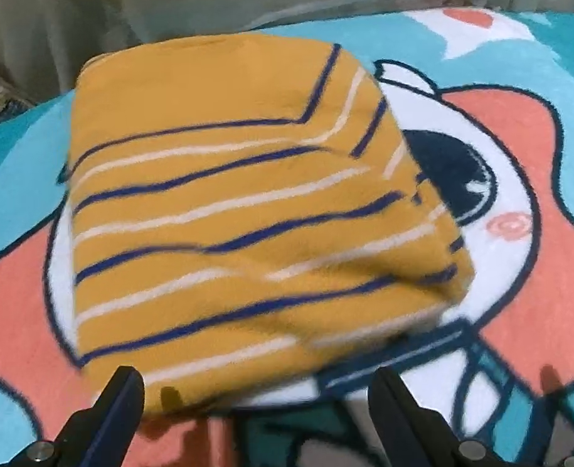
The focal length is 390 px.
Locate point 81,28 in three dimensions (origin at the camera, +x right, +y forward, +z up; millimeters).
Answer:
(-206, 319, 219)

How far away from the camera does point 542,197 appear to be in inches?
9.45

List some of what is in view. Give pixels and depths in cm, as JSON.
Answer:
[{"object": "folded mustard-yellow shirt", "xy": [237, 225], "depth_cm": 18.1}]

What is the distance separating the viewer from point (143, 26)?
31.7 centimetres

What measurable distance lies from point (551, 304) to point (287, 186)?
183 mm

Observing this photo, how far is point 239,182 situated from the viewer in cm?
19.0

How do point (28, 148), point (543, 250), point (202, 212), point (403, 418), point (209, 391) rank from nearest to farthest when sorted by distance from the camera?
point (403, 418), point (209, 391), point (202, 212), point (543, 250), point (28, 148)

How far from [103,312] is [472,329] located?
198 mm

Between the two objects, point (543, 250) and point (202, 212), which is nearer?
point (202, 212)

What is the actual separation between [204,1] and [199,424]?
13.26 inches

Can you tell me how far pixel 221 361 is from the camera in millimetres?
155

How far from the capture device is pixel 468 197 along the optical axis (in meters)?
0.243

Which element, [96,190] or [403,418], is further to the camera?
[96,190]

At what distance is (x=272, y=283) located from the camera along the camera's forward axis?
0.167 metres

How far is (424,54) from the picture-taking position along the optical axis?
1.039 ft

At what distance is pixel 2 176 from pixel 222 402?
0.286 metres

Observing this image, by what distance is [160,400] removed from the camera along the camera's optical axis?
5.76 inches

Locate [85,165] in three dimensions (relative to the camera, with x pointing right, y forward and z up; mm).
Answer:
(-118, 204, 42)
